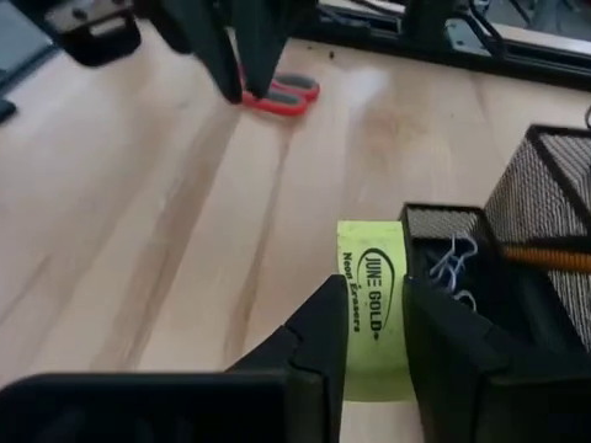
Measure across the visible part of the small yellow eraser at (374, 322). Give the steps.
Actual size ≈ 4.7 cm
Edges: (369, 221), (379, 400)
Size in pixels = √((379 - 369)² + (400 - 221)²) = 179 px
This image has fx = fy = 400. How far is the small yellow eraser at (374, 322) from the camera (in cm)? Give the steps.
Distance = focal length · actual size / size in pixels = 400 · 4.7 / 179 = 10.5 cm
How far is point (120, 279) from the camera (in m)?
0.221
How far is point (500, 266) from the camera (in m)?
0.232
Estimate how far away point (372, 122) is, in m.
0.366
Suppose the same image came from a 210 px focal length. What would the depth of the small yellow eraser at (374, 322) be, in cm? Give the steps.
Distance = focal length · actual size / size in pixels = 210 · 4.7 / 179 = 5.5 cm
